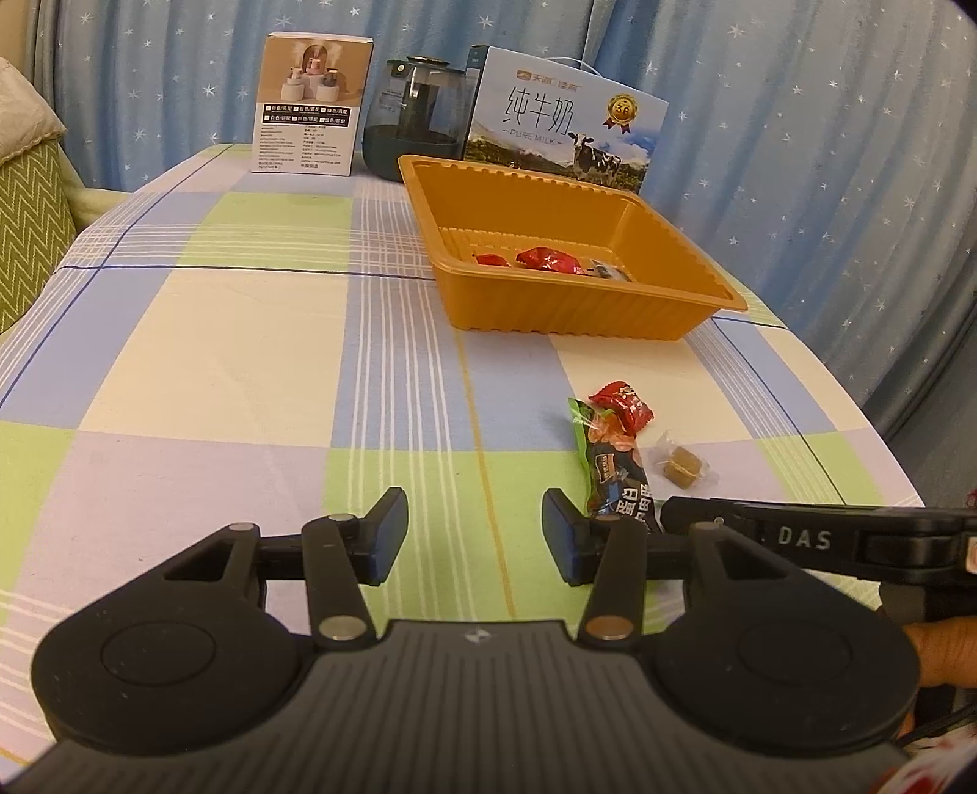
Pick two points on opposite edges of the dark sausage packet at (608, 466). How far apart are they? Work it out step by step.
True size ≈ 2.9 cm
Edges: (585, 472), (641, 458)
Size in the image = √((641 - 585)² + (472 - 458)²) = 58 px
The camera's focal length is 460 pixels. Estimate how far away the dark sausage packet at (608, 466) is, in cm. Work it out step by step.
Distance from the camera = focal length × true size / size in the image = 460 × 2.9 / 58 = 23.0 cm
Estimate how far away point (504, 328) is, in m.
0.32
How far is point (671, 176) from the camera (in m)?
0.77
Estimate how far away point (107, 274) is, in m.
0.27
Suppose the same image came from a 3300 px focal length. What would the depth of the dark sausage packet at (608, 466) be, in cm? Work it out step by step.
Distance from the camera = focal length × true size / size in the image = 3300 × 2.9 / 58 = 165.0 cm
